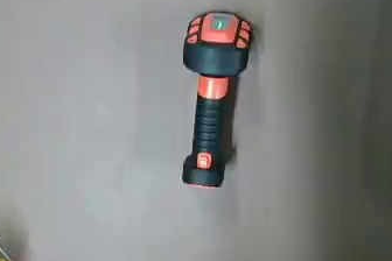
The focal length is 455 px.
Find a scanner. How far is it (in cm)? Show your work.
Location: (209, 100)
Endpoints: (190, 184), (223, 13)
Span in the image = sqrt((223 - 190)^2 + (184 - 13)^2) = 174 px
Real span ≈ 18.7 cm
Depth = focal length * real span / span in the image = 455 * 18.7 / 174 = 48.9 cm
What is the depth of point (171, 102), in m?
0.56
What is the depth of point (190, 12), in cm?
53.2
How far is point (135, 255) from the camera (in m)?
0.62
